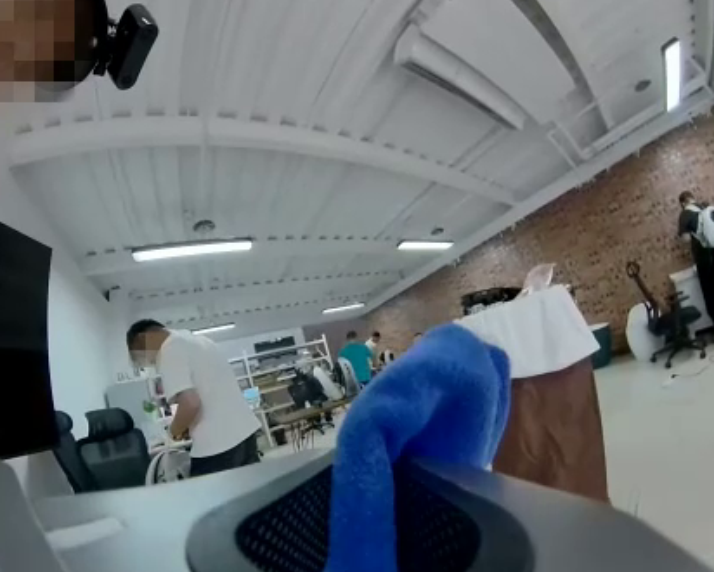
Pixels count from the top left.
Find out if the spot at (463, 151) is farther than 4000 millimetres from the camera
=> no
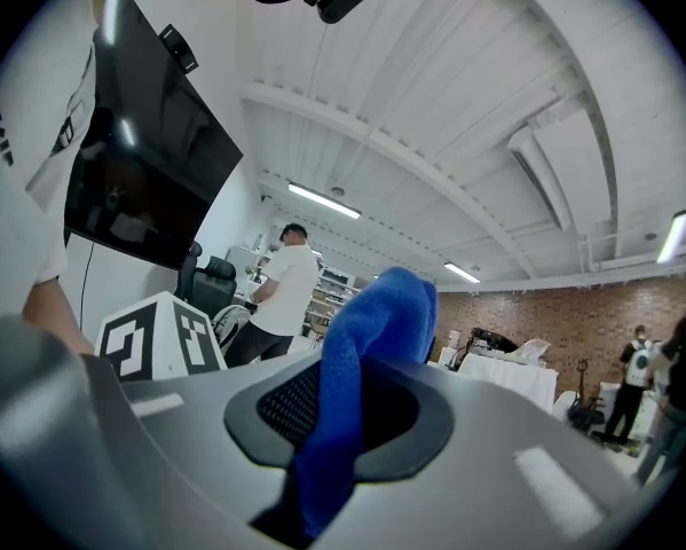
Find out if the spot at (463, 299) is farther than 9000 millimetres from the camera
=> no
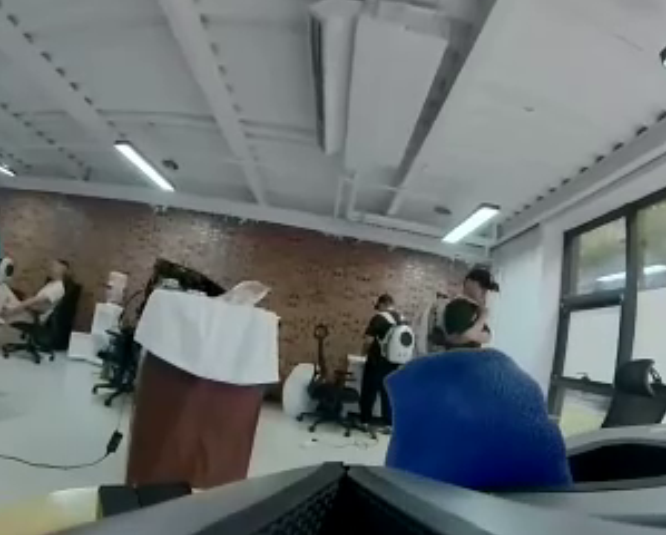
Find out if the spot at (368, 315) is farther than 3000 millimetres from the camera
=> yes
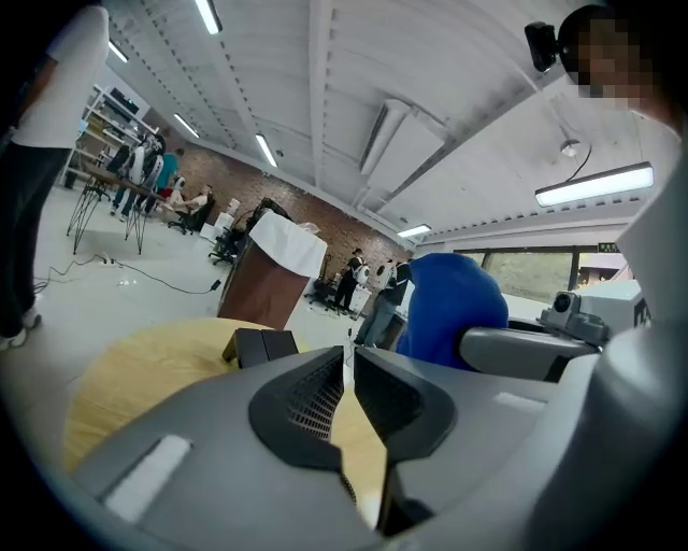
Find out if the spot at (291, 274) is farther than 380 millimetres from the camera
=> yes
